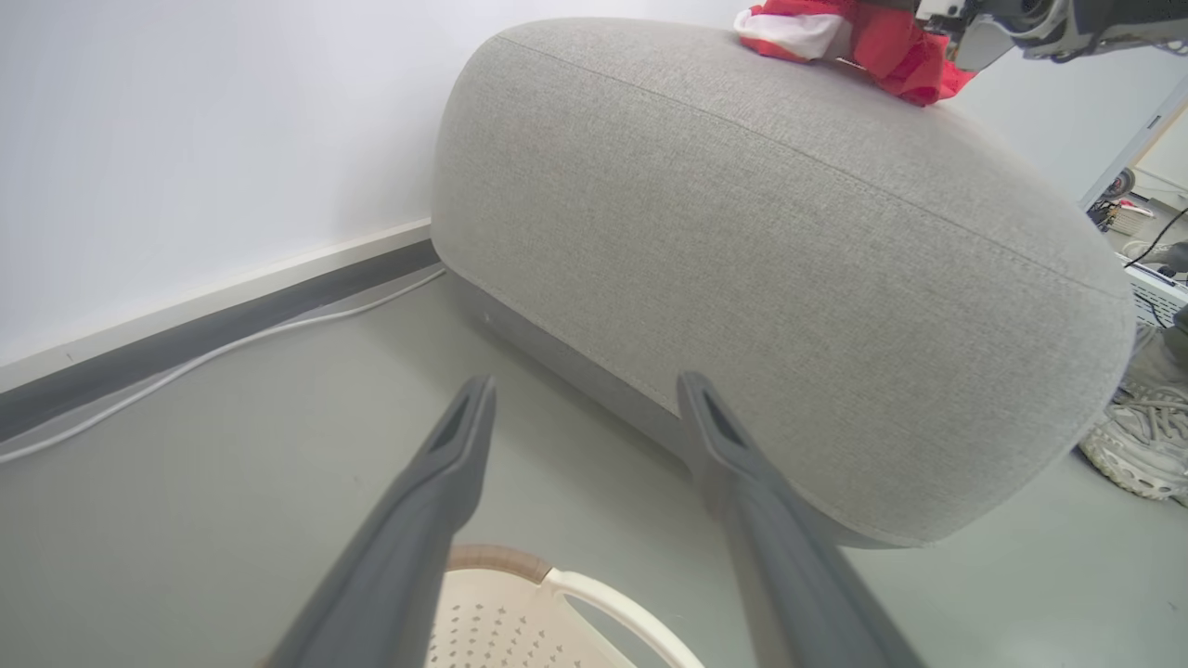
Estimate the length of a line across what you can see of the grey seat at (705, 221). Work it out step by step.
Actual size ~ 52.7 cm
Opposite edges: (454, 85), (1086, 429)
Size in the image = sqrt((1086 - 454)**2 + (429 - 85)**2) = 720 px
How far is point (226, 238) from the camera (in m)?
0.425
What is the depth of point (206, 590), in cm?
30.3
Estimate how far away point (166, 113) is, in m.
0.332
